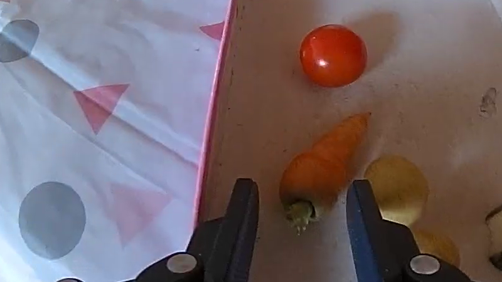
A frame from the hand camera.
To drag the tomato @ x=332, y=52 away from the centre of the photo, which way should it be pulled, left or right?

right

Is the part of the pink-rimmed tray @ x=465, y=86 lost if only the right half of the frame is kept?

no

